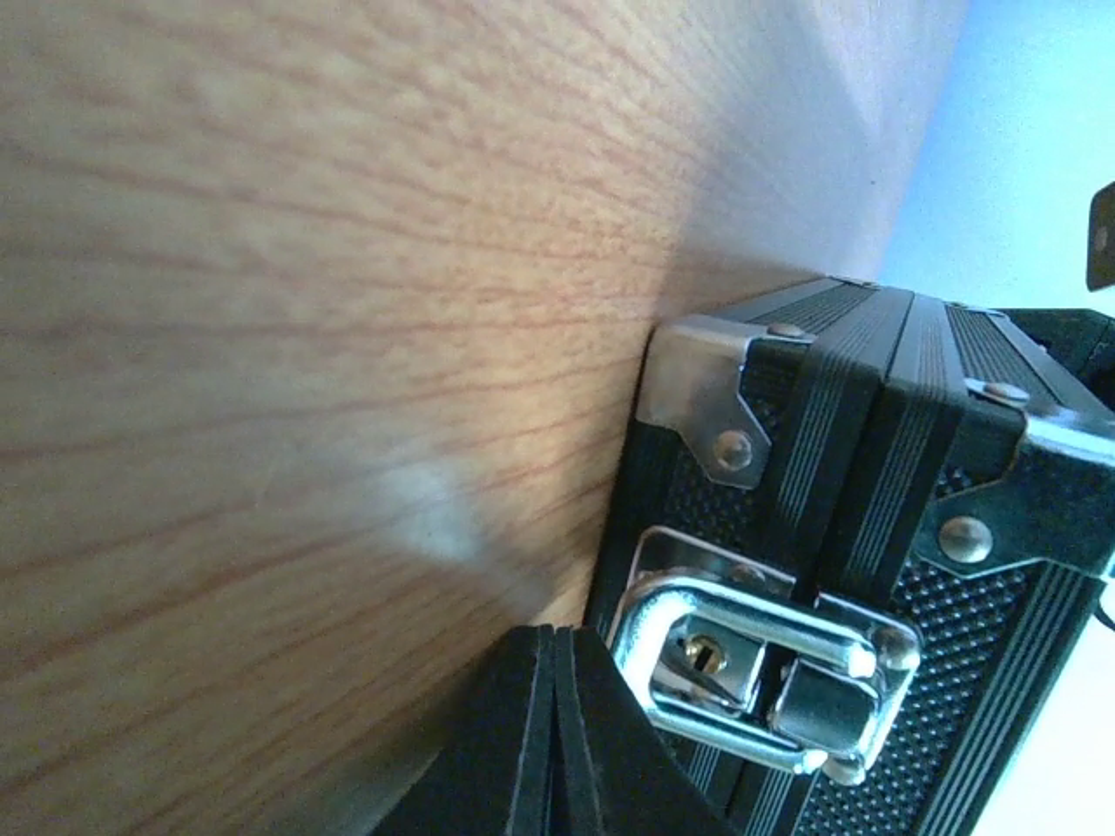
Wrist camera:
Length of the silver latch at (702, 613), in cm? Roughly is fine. 4 cm
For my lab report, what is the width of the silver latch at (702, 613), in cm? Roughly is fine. 3 cm
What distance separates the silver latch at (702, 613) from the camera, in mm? 94 mm
